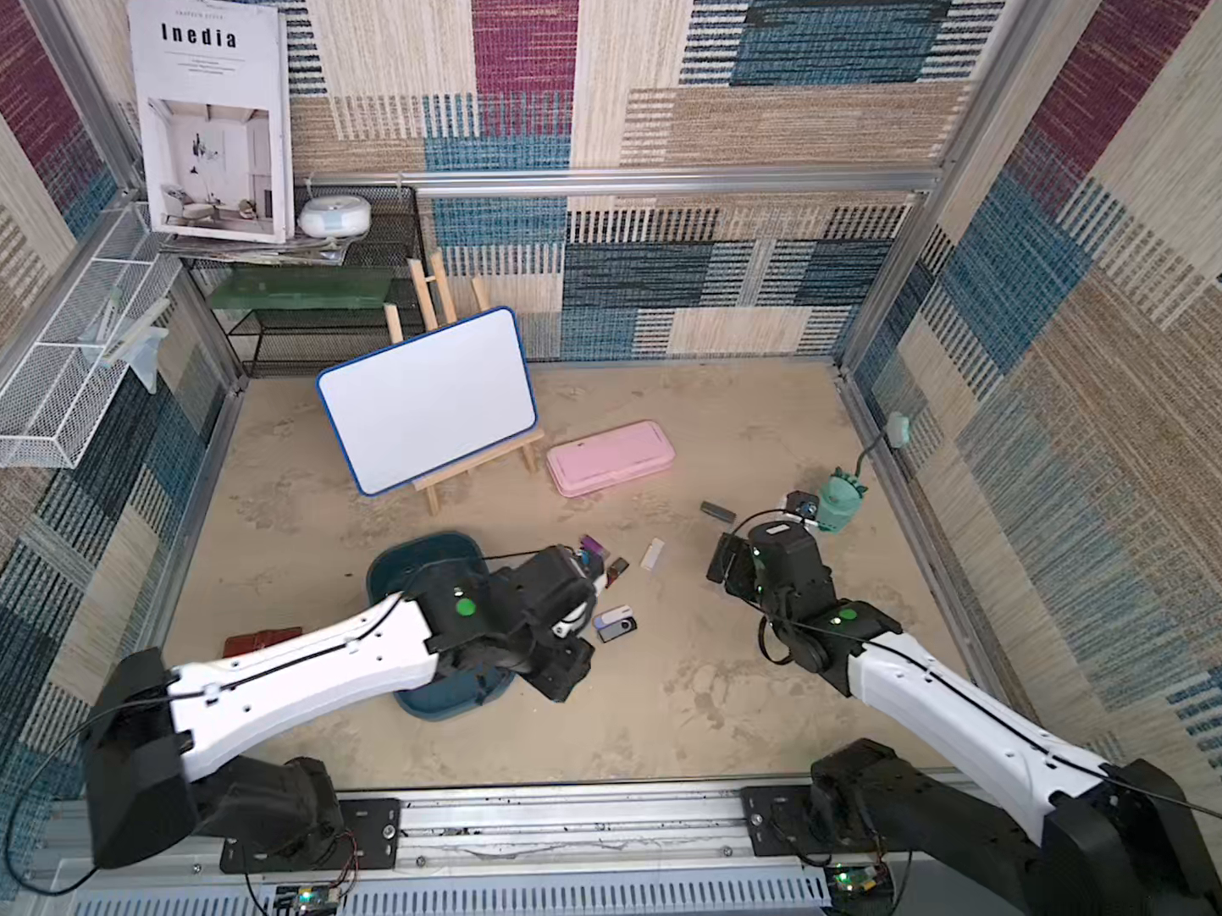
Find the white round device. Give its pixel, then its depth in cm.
(329, 215), 88.8 cm
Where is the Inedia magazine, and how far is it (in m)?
(216, 74), 0.772 m
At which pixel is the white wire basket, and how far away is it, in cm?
(46, 413), 71.5 cm
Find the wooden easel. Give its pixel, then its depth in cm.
(428, 276), 87.2 cm
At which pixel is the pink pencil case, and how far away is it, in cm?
(615, 455), 107.0 cm
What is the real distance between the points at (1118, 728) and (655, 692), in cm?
51.0
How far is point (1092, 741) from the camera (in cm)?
75.9
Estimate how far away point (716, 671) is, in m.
0.87
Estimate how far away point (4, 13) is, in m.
0.72
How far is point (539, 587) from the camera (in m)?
0.55
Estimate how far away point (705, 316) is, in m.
1.20
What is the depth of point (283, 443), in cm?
113.6
